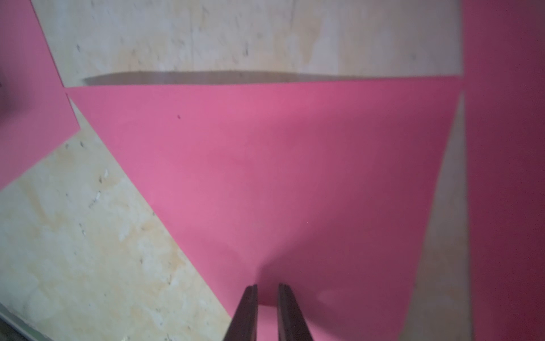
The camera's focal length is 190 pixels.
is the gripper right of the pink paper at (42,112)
yes
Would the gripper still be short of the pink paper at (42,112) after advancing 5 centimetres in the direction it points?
yes
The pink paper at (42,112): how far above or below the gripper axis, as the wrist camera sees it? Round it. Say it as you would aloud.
up seven centimetres
